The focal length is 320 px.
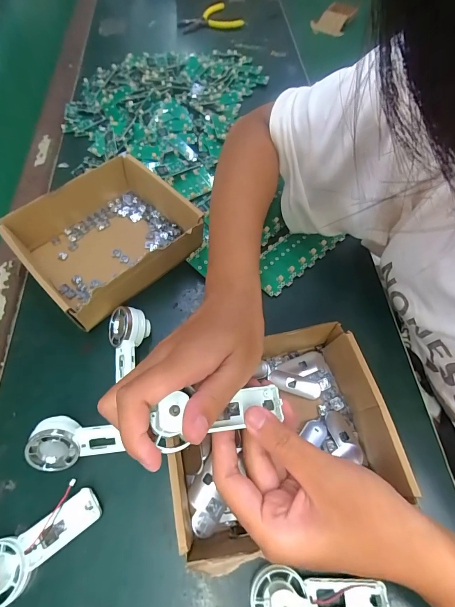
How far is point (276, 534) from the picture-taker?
17.0cm

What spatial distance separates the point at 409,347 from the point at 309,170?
0.719ft

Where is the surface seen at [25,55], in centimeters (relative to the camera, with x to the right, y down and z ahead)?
(-55.8, -68.4, 84.6)

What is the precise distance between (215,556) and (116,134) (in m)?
0.487

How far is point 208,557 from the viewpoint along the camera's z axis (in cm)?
20.6

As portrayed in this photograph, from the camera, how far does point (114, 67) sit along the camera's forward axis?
515 millimetres

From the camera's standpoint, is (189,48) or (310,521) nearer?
(310,521)

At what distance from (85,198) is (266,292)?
0.239 metres

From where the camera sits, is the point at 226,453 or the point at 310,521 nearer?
the point at 310,521

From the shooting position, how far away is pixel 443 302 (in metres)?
0.267

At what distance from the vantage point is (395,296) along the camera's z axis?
0.324 meters

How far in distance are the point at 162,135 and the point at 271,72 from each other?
0.817 feet

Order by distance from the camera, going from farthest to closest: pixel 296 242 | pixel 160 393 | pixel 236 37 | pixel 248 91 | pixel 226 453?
pixel 236 37
pixel 248 91
pixel 296 242
pixel 226 453
pixel 160 393

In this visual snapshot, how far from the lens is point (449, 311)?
0.266 metres

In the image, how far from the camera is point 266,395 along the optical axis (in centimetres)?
22.1

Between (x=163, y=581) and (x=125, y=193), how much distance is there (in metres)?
0.392

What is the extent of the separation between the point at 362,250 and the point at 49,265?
0.369 meters

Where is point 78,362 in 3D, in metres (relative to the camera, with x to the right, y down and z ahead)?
(-0.147, 0.057, 0.310)

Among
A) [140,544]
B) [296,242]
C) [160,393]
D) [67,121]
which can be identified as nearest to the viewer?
[160,393]

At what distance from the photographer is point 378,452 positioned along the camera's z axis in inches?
10.15

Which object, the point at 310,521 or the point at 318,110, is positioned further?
the point at 318,110

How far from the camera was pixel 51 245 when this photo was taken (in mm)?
368

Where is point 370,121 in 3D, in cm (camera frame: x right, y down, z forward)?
(11.0, -14.1, 24.9)
